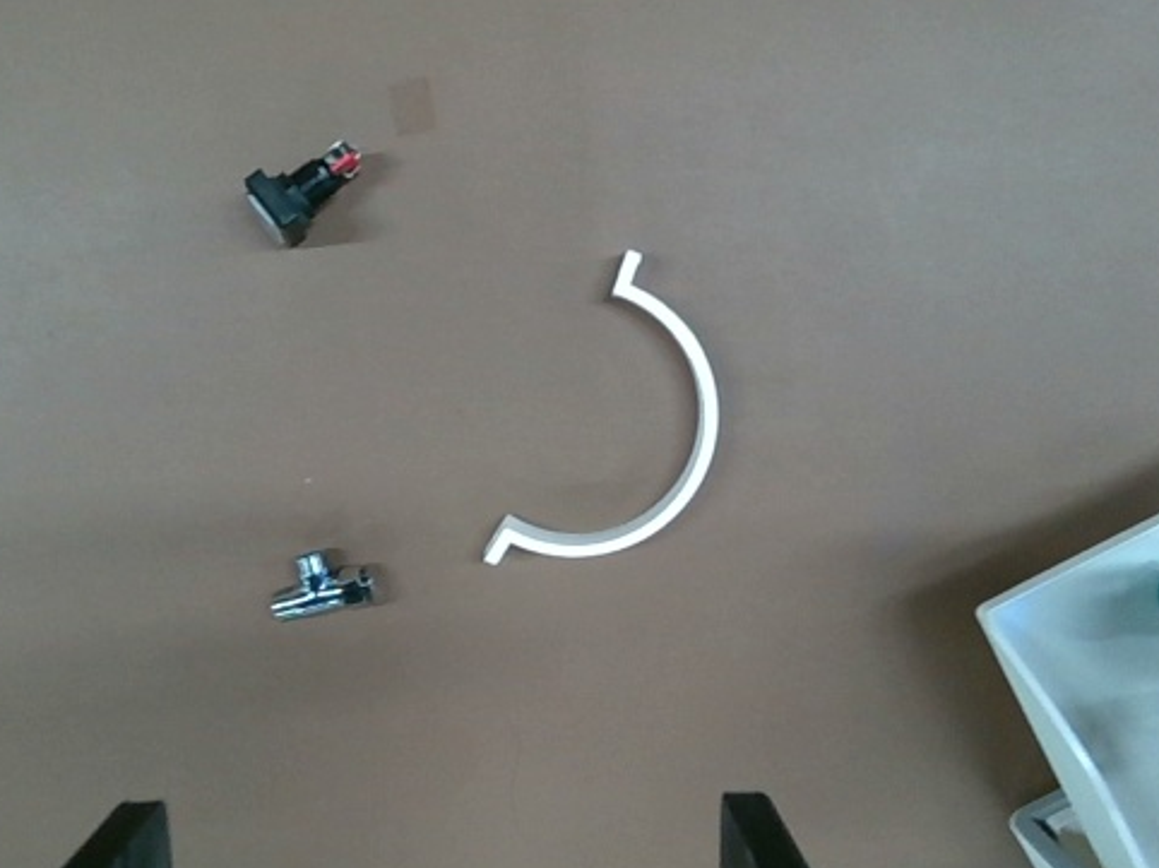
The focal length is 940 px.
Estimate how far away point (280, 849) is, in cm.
59.3
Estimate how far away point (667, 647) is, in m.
0.564
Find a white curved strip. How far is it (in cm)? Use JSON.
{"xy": [708, 414], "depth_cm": 52.9}
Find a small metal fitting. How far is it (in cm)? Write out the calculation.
Location: (323, 587)
Edges: (281, 590), (370, 572)
Size in pixels = √((370 − 281)² + (590 − 572)²) = 91 px
Actual size ≈ 5.7 cm
Depth = focal length × actual size ÷ size in pixels = 940 × 5.7 ÷ 91 = 58.9 cm
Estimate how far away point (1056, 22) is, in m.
0.504
